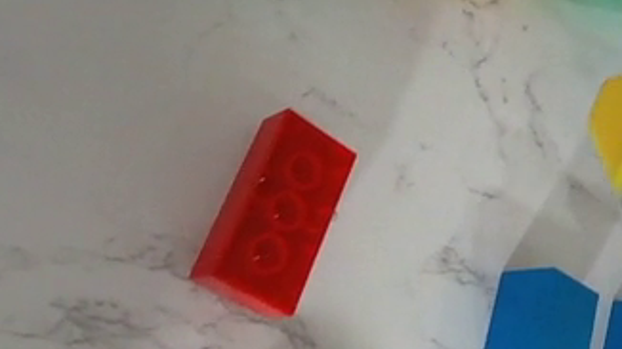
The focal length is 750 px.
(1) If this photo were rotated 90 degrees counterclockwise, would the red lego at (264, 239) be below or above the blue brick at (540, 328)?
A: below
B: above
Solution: A
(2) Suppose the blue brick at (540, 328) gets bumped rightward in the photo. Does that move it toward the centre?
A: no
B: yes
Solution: A
